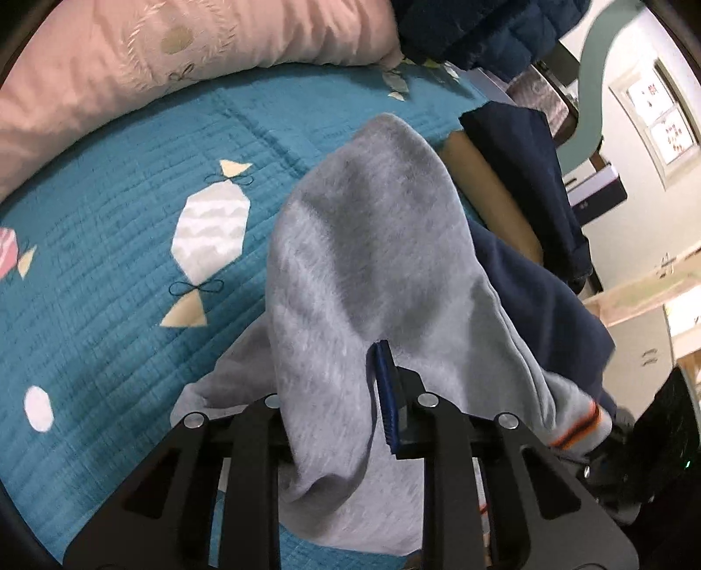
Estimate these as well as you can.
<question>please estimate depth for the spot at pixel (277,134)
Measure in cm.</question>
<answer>26.1 centimeters</answer>
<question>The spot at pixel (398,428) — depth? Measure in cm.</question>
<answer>7.0 centimeters</answer>
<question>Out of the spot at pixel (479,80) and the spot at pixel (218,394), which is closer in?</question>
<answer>the spot at pixel (218,394)</answer>
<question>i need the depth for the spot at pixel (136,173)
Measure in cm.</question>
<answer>17.6 centimeters</answer>
